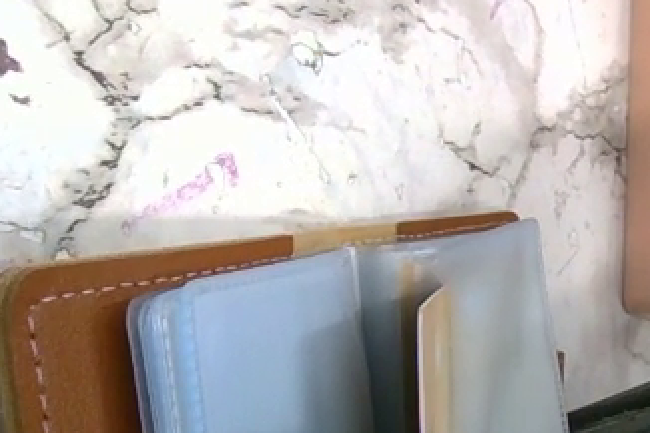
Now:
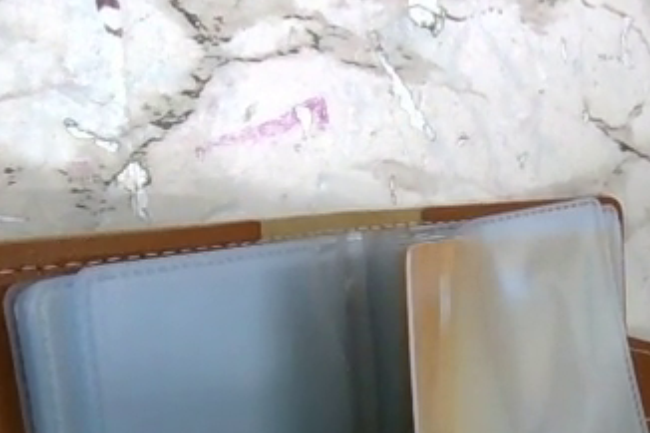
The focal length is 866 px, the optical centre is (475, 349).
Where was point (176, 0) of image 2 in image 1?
[80, 57]
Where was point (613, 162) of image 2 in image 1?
[465, 182]
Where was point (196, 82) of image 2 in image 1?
[112, 150]
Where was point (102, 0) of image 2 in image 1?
[3, 64]
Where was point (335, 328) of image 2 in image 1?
moved
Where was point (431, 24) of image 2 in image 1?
[313, 62]
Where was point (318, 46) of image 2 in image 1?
[219, 96]
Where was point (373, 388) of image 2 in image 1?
moved
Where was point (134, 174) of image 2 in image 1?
hidden
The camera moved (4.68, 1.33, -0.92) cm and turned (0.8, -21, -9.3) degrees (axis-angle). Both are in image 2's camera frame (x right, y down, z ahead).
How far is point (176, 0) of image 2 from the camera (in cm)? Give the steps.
In image 1: (80, 57)
Lens distortion: small
With the camera's turn undone = (80, 57) rotated by (-0.8, 21, 9.3) degrees = (467, 63)
Shift in x = 467 − 176 = 291 px
Pixels from centre = 467 − 475 = -8 px
Depth = (focal length × move right − pixels from centre × move ahead) / shift = (866 × 4.68 − (-8) × (-0.92)) / 291 = (4052.88 − 7.36) / 291 = 4045.52 / 291 = 13.9 cm
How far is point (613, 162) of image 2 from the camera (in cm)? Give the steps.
In image 1: (465, 182)
Lens distortion: small
With the camera's turn undone = (465, 182) rotated by (-0.8, 21, 9.3) degrees = (823, 211)
Shift in x = 823 − 613 = 210 px
Pixels from centre = 823 − 475 = 348 px
Depth = (focal length × move right − pixels from centre × move ahead) / shift = (866 × 4.68 − 348 × (-0.92)) / 210 = (4052.88 − (-320.16)) / 210 = 4373.04 / 210 = 20.8 cm
